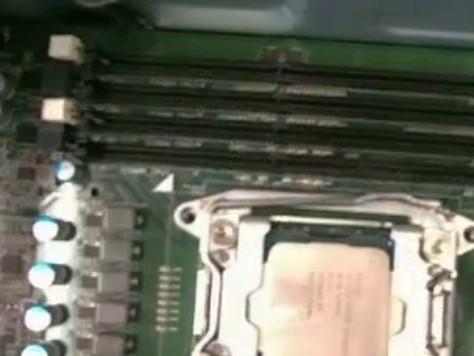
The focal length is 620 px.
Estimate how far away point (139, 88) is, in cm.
20.6
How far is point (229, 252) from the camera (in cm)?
20.3
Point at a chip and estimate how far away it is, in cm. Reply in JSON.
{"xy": [321, 308], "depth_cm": 19.7}
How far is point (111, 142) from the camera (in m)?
0.206
